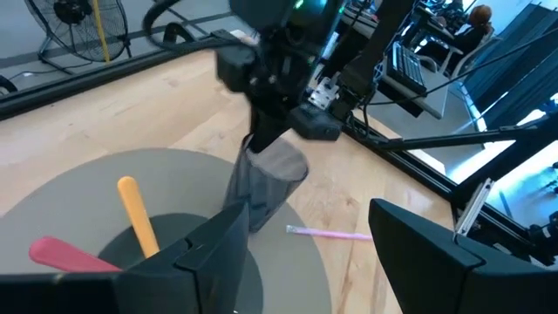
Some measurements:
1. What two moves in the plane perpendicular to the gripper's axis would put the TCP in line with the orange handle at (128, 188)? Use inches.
Shift 6.2 inches to the left and 2.5 inches down.
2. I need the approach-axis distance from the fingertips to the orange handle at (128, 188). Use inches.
5.8 inches.
